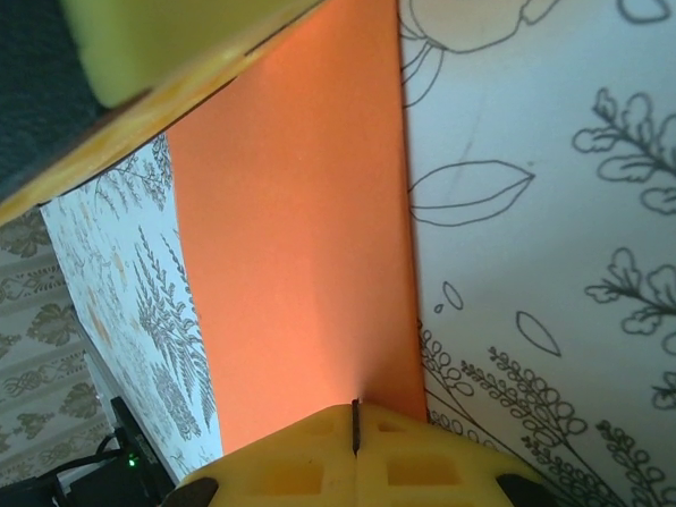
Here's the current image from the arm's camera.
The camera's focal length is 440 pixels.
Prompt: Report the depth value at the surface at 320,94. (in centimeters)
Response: 6.9 centimeters from the camera.

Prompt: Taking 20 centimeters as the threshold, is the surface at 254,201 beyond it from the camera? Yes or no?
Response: No

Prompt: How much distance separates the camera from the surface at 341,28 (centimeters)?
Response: It's 6.2 centimeters away.

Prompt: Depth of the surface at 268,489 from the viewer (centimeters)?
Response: It's roughly 6.7 centimeters from the lens.

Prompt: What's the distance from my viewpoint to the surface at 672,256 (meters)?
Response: Estimated at 0.042 meters.

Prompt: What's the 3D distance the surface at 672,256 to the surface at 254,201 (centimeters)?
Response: That's roughly 7.5 centimeters.

